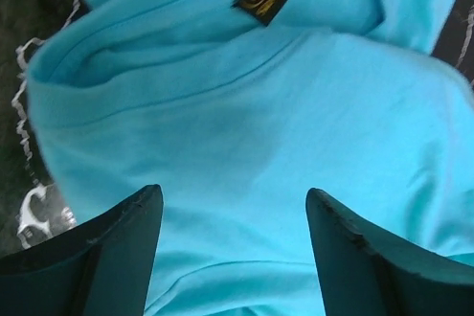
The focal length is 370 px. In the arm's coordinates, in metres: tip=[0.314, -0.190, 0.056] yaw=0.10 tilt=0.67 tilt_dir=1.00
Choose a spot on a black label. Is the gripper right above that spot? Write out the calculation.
Black label: at (263, 1)
Spot straight below the gripper: (215, 178)
Gap right in the picture: about 0.025 m
Gap up in the picture: about 0.074 m
Picture right, in the arm's axes = (cos(yaw), sin(yaw)) = (cos(0.10), sin(0.10)) = (0.995, 0.100)
Picture up, in the arm's axes = (-sin(yaw), cos(yaw)) = (-0.100, 0.995)
Move = gap right * picture right + gap up * picture up = 0.025 * (0.995, 0.100) + 0.074 * (-0.100, 0.995) = (0.017, 0.076) m
New position = tip + move = (0.314, -0.190) + (0.017, 0.076) = (0.331, -0.114) m
Distance to move = sqrt(0.017^2 + 0.076^2) = 0.078 m
Lined up (within 0.02 m)? 0.078 >= 0.02, so no
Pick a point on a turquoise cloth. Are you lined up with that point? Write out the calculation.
Turquoise cloth: at (168, 90)
Spot straight below the gripper: (215, 178)
Gap right in the picture: about -0.017 m
Gap up in the picture: about 0.039 m
Picture right, in the arm's axes = (cos(yaw), sin(yaw)) = (cos(0.10), sin(0.10)) = (0.995, 0.100)
Picture up, in the arm's axes = (-sin(yaw), cos(yaw)) = (-0.100, 0.995)
Move = gap right * picture right + gap up * picture up = -0.017 * (0.995, 0.100) + 0.039 * (-0.100, 0.995) = (-0.021, 0.037) m
New position = tip + move = (0.314, -0.190) + (-0.021, 0.037) = (0.293, -0.153) m
Distance to move = sqrt((-0.021)^2 + 0.037^2) = 0.043 m
Lined up (within 0.02 m)? 0.043 >= 0.02, so no
